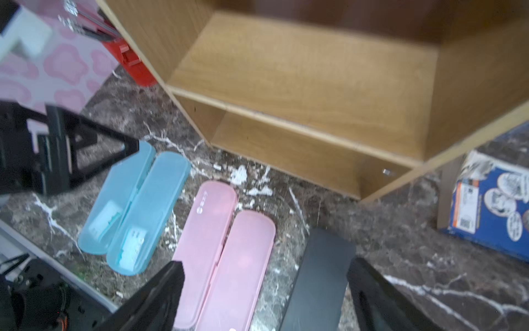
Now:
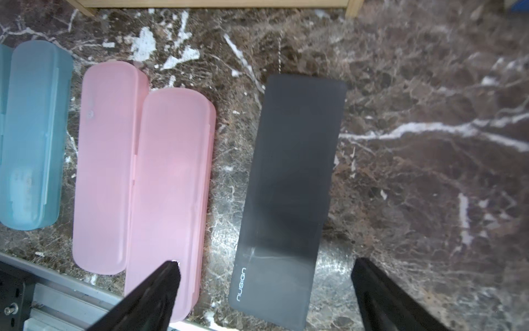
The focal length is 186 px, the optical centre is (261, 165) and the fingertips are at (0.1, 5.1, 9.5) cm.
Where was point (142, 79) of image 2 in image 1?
[235, 197]
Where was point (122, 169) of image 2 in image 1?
[211, 252]
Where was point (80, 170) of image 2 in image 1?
[181, 244]
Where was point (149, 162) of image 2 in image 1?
[231, 254]
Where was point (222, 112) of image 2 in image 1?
[279, 232]
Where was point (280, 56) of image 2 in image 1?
[319, 211]
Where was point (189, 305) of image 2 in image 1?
out of view
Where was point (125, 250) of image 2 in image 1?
[196, 311]
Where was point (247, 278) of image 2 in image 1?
out of view
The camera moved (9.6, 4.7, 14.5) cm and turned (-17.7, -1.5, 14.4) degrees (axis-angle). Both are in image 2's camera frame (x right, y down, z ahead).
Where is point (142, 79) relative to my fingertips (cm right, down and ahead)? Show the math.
Same point in image 1: (235, 197)
Lens distortion: small
Corrected for the turn = (235, 197) rotated by (17.7, 1.5, -14.4) degrees = (242, 144)
Parallax in x = 242 - 142 = 100 px
Pixels from centre = 242 - 261 = -19 px
Depth = (focal length · move right - pixels from centre · move ahead) / parallax = (186 · 9.6 - (-19) · 14.5) / 100 = (1785.6 - (-275.5)) / 100 = 2061.1 / 100 = 20.6 cm
Right of the camera ≈ -13.2 cm
Down from the camera ≈ -9.1 cm
Offset = (right, down, depth) - fingertips = (-13.2, -9.1, 20.6) - (0.1, 5.1, 9.5) = (-13.3, -14.2, 11.1) cm
Would closing now pinch that exact spot? no
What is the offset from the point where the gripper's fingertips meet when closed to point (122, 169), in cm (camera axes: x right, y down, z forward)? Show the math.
Same point in image 1: (211, 252)
Lens distortion: small
Corrected for the turn = (211, 252) rotated by (17.7, 1.5, -14.4) degrees = (235, 197)
Parallax in x = 235 - 122 = 113 px
Pixels from centre = 235 - 261 = -26 px
Depth = (focal length · move right - pixels from centre · move ahead) / parallax = (186 · 9.6 - (-26) · 14.5) / 113 = (1785.6 - (-377)) / 113 = 2162.6 / 113 = 19.1 cm
Right of the camera ≈ -14.4 cm
Down from the camera ≈ 0.3 cm
Offset = (right, down, depth) - fingertips = (-14.4, 0.3, 19.1) - (0.1, 5.1, 9.5) = (-14.5, -4.8, 9.6) cm
Would closing now pinch that exact spot? no
